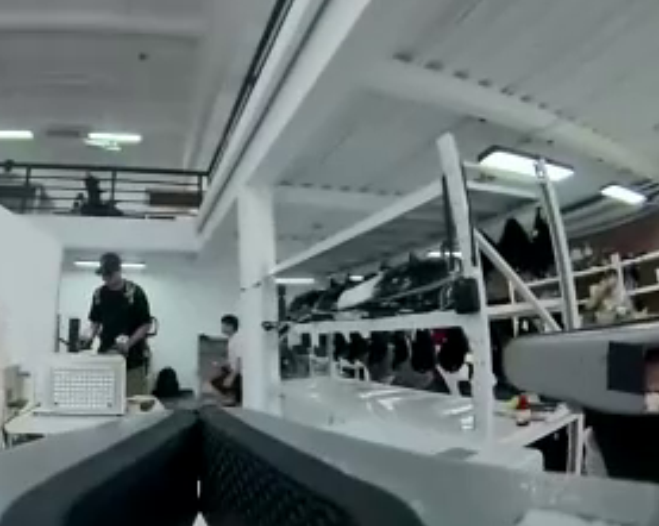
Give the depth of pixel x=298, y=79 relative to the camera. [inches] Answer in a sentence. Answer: The range from the camera to pixel x=298, y=79 is 73.7in.
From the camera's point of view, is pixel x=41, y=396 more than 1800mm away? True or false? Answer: False
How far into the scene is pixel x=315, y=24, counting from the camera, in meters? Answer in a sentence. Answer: The distance between the lens and pixel x=315, y=24 is 1.642m.
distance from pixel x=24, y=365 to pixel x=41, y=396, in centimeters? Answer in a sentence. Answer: The Euclidean distance from pixel x=24, y=365 to pixel x=41, y=396 measures 229.0cm.
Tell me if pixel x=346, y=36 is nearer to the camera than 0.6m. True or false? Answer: False
